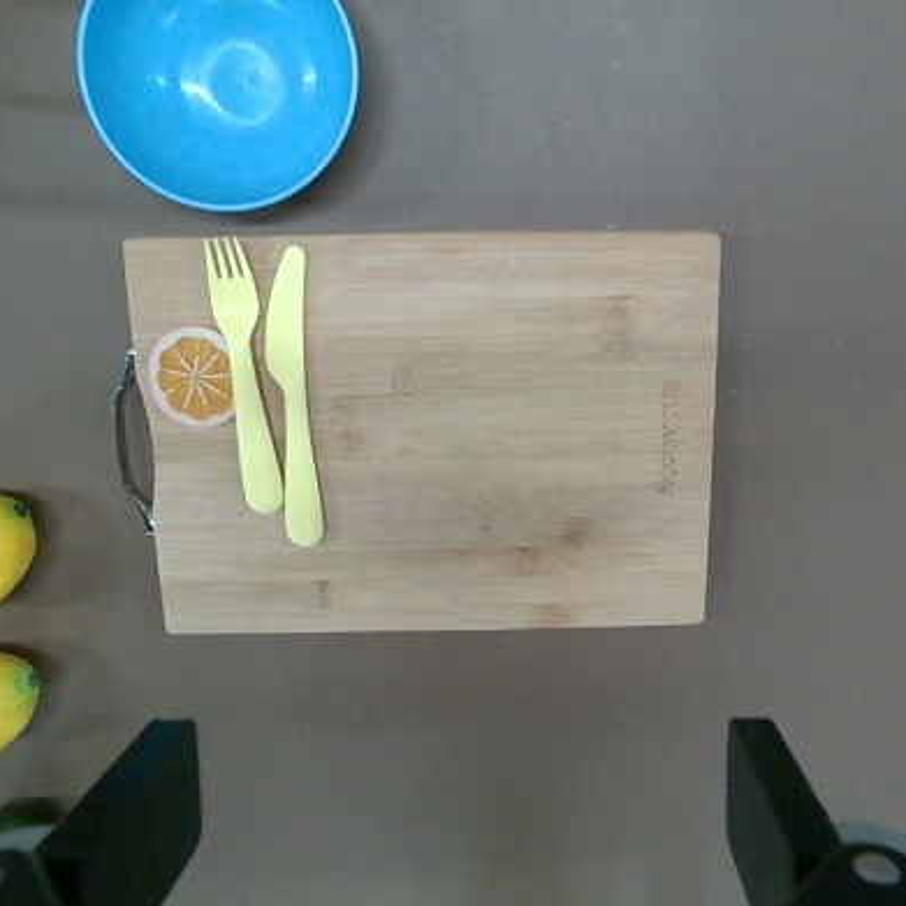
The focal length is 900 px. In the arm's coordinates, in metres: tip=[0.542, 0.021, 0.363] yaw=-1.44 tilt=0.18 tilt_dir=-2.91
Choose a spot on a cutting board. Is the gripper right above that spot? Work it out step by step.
Cutting board: pixel (446, 422)
Where the gripper would land: (490, 345)
Gap right in the picture: about -0.027 m
Gap up in the picture: about -0.044 m
Picture right, in the arm's axes = (cos(yaw), sin(yaw)) = (cos(-1.44), sin(-1.44)) = (0.130, -0.991)
Picture up, in the arm's axes = (-sin(yaw), cos(yaw)) = (0.991, 0.130)
Move = gap right * picture right + gap up * picture up = -0.027 * (0.130, -0.991) + (-0.044) * (0.991, 0.130) = (-0.047, 0.021) m
New position = tip + move = (0.542, 0.021) + (-0.047, 0.021) = (0.495, 0.042) m
Length of the move = sqrt((-0.047)^2 + 0.021^2) = 0.051 m
Lined up (within 0.02 m)? 0.051 >= 0.02, so no
